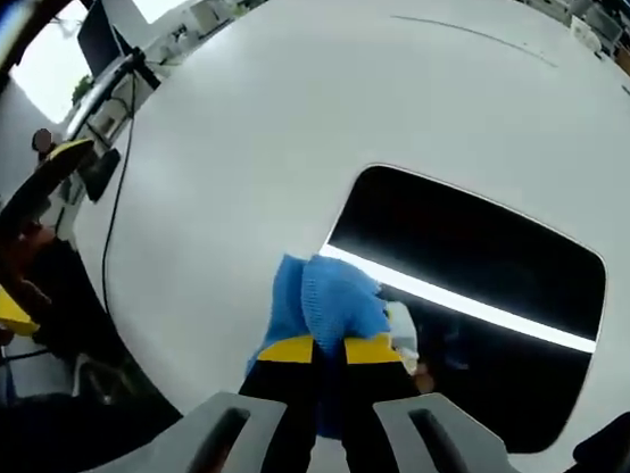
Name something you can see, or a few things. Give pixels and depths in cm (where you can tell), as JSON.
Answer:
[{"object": "mirror", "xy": [474, 304]}, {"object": "cloth", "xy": [326, 298], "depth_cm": 10.7}]

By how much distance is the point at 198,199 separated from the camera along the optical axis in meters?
0.20

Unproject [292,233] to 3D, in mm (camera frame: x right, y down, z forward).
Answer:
(-15, -2, 164)

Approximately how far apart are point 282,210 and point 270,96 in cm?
14.9

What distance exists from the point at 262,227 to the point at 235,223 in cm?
2.5

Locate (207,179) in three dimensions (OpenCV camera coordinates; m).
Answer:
(-0.102, -0.054, 0.207)

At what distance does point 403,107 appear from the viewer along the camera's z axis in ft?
0.58

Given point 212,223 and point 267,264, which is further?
point 212,223

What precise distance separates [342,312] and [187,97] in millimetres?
386

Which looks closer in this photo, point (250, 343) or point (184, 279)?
point (250, 343)

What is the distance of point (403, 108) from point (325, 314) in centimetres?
17.8

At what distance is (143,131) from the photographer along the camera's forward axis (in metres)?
0.31

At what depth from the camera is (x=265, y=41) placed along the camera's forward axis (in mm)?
301

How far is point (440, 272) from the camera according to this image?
12.6 centimetres

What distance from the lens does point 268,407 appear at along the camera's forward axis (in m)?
0.06

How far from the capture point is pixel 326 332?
0.332ft

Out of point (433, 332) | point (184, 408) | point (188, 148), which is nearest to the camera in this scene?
point (433, 332)

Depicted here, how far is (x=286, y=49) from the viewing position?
26.8 cm
